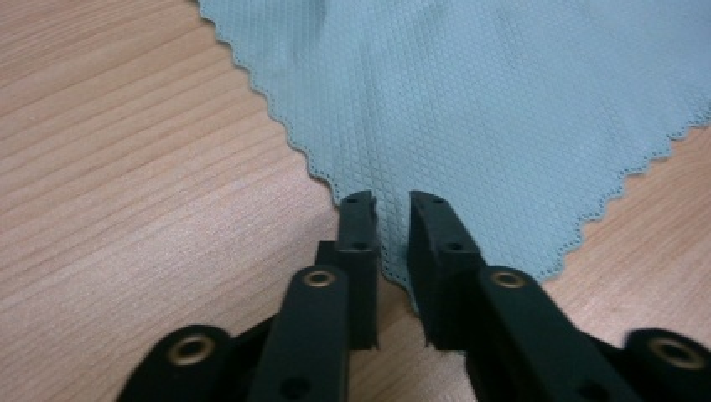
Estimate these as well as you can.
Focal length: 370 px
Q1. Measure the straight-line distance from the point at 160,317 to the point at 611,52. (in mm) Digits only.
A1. 198

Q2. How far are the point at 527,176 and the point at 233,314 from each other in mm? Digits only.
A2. 106

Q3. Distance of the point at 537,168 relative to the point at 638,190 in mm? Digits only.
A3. 37

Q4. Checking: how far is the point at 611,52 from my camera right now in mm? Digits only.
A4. 155

